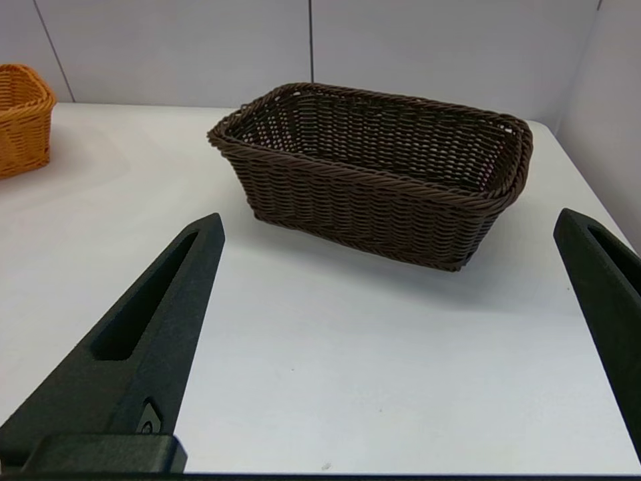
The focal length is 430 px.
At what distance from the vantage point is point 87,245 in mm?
432

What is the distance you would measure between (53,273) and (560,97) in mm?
699

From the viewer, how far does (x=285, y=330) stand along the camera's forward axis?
13.21 inches

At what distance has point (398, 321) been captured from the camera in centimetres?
33.8

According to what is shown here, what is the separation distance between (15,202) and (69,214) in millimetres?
75

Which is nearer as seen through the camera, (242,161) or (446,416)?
(446,416)

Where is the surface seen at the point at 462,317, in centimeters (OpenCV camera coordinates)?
(11.4, 6.2, 33.7)

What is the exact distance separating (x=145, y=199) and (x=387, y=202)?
289mm

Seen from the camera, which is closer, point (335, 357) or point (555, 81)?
point (335, 357)

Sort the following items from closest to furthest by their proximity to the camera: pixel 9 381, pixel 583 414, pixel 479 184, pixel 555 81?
pixel 583 414 < pixel 9 381 < pixel 479 184 < pixel 555 81

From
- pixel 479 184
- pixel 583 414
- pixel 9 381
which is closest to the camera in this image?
pixel 583 414

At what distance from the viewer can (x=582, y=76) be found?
0.589 m

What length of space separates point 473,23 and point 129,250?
530mm

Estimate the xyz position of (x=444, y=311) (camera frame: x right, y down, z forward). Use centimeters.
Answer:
(10.1, 5.8, 34.3)

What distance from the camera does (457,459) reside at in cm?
25.2

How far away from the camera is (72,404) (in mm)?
68

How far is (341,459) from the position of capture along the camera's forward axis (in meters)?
0.255

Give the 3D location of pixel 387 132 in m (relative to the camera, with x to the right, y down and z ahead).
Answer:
(0.078, -0.124, 0.491)

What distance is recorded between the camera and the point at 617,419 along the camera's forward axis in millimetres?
263

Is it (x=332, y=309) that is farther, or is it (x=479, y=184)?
(x=479, y=184)

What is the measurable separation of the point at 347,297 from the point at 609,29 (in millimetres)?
498

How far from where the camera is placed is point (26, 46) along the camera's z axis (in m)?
0.693

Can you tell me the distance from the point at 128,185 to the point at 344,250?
0.281 meters
